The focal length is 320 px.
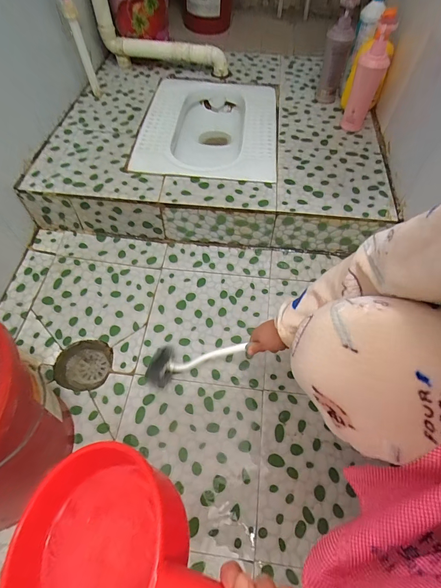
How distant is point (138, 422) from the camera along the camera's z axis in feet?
2.268

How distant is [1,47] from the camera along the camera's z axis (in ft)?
2.707

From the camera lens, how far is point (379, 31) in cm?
82.9

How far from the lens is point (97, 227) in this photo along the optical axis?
35.54 inches

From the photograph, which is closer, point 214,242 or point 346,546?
point 346,546

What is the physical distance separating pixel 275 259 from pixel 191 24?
1484 millimetres

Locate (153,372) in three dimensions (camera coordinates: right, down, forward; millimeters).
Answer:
(-150, 175, 709)

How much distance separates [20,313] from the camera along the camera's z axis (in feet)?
2.631

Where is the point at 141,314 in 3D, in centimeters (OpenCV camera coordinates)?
(-20.6, 5.4, 82.7)

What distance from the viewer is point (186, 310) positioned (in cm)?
82.7

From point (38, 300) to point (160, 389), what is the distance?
1.324ft

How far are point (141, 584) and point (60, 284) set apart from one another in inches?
27.90

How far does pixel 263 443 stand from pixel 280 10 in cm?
196.4

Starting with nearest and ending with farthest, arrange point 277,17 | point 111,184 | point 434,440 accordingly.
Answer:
point 434,440, point 111,184, point 277,17

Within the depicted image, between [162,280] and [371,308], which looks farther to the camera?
[162,280]

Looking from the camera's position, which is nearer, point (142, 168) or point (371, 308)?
point (371, 308)

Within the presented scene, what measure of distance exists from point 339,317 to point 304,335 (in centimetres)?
4.6

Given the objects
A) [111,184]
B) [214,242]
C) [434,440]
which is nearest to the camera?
[434,440]

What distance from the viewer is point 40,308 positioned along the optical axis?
817 millimetres

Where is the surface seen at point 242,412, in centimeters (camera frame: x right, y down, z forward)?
(4.9, 26.0, 70.0)

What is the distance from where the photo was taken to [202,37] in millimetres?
1746

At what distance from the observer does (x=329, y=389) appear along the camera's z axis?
330 millimetres

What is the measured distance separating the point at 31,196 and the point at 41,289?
24.2 centimetres
